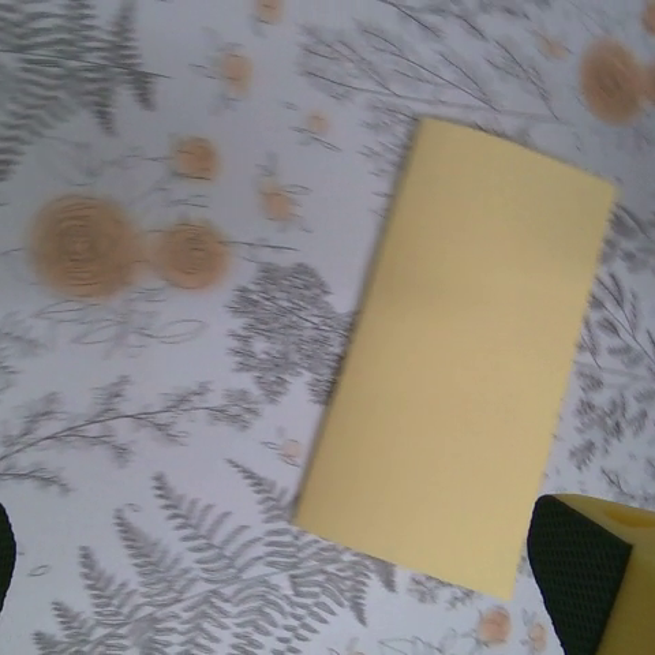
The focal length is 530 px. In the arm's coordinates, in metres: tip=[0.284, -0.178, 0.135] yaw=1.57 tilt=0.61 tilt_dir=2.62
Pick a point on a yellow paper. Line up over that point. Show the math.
Yellow paper: pixel (431, 456)
Where the gripper would land: (164, 438)
Gap right in the picture ≈ 0.121 m
Gap up in the picture ≈ -0.015 m
Picture right, in the arm's axes = (cos(yaw), sin(yaw)) = (cos(1.57), sin(1.57)) = (0.001, 1.000)
Picture up, in the arm's axes = (-sin(yaw), cos(yaw)) = (-1.000, 0.001)
Move = gap right * picture right + gap up * picture up = 0.121 * (0.001, 1.000) + (-0.015) * (-1.000, 0.001) = (0.015, 0.121) m
New position = tip + move = (0.284, -0.178) + (0.015, 0.121) = (0.299, -0.057) m
Distance to move = sqrt(0.015^2 + 0.121^2) = 0.122 m
Lined up already (within 0.02 m)? 0.122 >= 0.02, so no
